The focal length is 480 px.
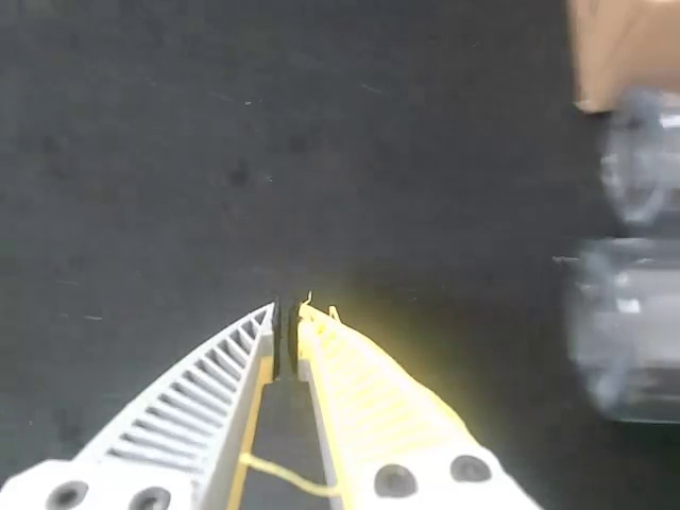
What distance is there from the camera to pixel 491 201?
14.9 centimetres

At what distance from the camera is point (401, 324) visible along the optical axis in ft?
0.485

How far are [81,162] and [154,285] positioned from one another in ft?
0.199

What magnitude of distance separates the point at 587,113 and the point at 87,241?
17.6cm

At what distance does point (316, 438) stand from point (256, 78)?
0.125 meters

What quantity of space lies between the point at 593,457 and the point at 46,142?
0.717 feet

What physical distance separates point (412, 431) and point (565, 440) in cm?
6.9

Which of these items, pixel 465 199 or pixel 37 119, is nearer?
pixel 465 199

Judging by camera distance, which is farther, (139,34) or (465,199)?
(139,34)

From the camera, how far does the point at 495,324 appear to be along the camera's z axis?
14.1cm

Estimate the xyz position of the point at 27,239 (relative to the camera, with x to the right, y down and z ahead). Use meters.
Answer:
(-0.117, -0.004, 0.189)

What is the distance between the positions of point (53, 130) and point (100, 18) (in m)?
0.051

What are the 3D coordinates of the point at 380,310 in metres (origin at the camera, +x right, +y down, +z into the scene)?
(0.017, 0.019, 0.150)

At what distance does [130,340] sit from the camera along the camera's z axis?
6.68 inches

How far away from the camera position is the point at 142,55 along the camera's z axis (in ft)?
0.628

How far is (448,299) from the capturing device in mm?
146

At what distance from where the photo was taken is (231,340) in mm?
111

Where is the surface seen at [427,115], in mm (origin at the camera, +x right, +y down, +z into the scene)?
(33, -44, 159)

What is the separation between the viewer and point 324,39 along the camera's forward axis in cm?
17.4

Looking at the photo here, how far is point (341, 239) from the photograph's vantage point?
158 millimetres
